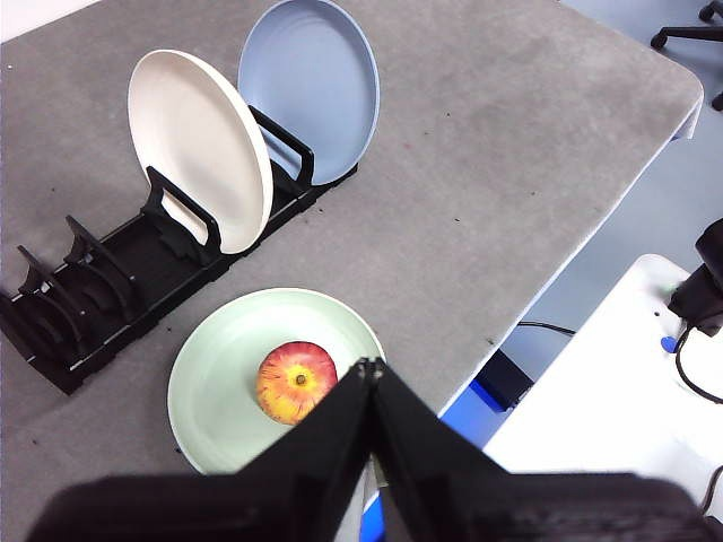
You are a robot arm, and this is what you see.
Q1. How far into the scene is the plate at (x=356, y=331), counting from the camera? Measure in millimetres. A rough figure will do.
A1. about 516 mm

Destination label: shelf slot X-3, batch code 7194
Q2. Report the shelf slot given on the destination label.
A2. Shelf slot X-3

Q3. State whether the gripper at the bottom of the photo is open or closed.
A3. The gripper looks closed, with its dark fingers meeting at the tips.

Q4. Between the point at (x=113, y=169) and the plate at (x=356, y=331), what's the distance? Measure in millimetres. A rough figure will do.
A4. about 365 mm

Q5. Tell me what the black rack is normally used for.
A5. It is normally used to hold plates upright for drying or storage.

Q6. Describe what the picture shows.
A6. A dark gripper reaches over a grey tabletop with a red and yellow apple on a pale green plate, next to a black rack holding a cream plate and a blue plate.

